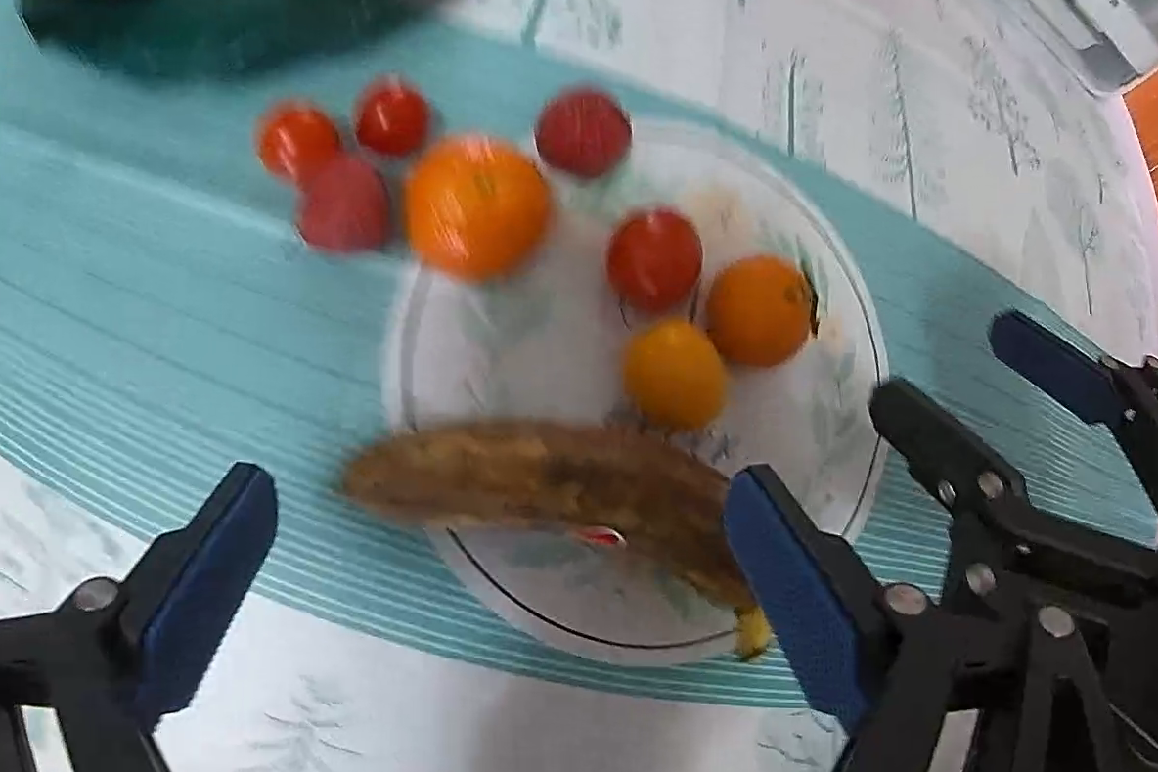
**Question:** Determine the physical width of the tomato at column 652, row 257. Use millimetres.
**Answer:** ~33 millimetres

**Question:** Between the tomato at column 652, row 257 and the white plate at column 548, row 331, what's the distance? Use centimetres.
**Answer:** ~4.3 centimetres

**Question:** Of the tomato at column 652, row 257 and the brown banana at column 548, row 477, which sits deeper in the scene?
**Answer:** The tomato

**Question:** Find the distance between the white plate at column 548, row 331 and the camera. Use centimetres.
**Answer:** ~20.2 centimetres

